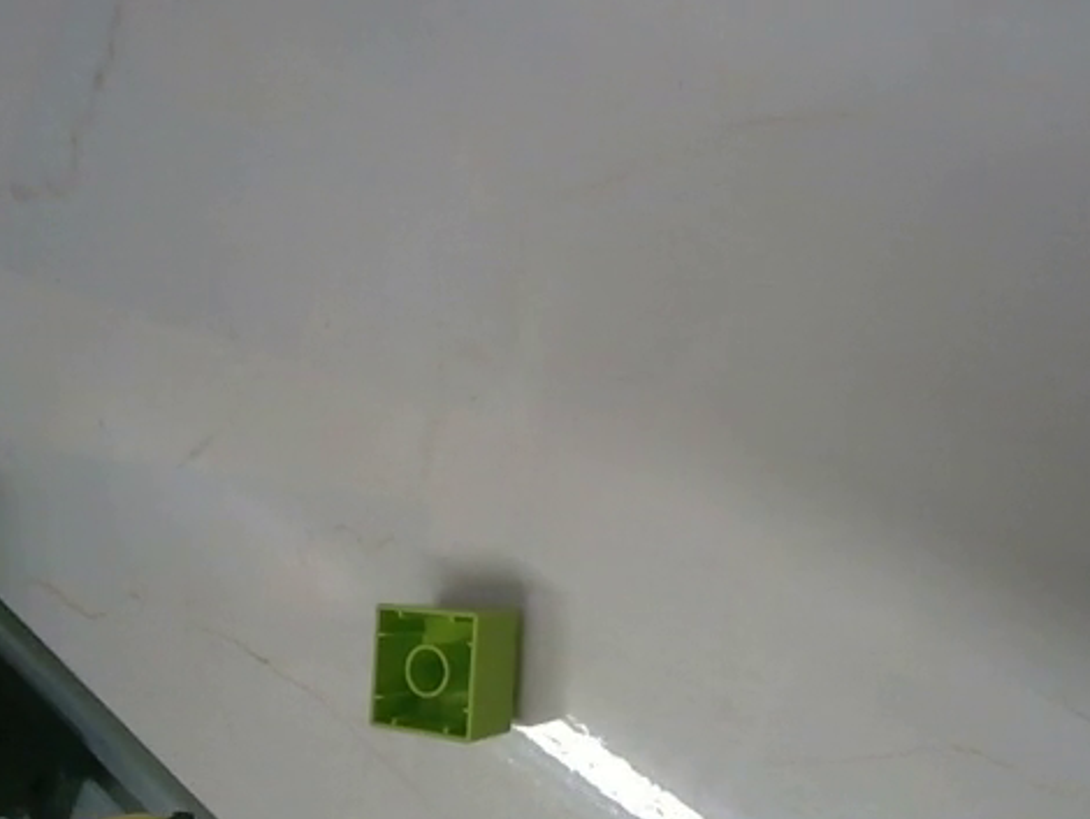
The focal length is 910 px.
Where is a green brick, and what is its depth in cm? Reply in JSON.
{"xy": [444, 664], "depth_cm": 22.6}
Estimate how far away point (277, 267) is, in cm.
29.1
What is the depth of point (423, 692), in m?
0.228
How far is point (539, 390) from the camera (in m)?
0.243
